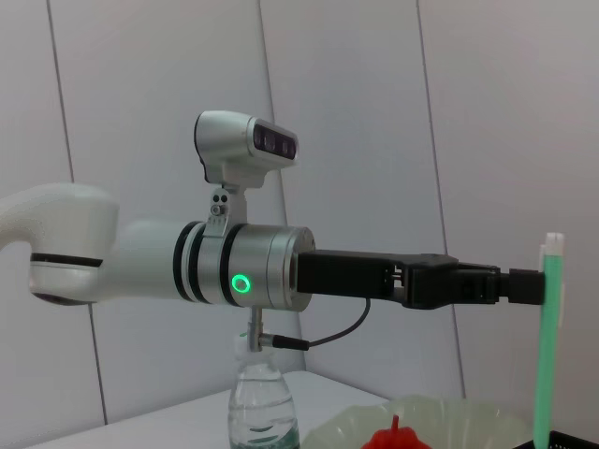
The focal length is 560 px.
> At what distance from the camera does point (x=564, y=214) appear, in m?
0.541 metres.
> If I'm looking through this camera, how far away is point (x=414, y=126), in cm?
70.7 centimetres.
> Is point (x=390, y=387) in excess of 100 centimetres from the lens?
No.
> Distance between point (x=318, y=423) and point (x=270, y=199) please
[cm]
41.9 centimetres.
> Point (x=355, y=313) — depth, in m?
0.870 metres.
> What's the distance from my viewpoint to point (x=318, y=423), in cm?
75.6 centimetres.
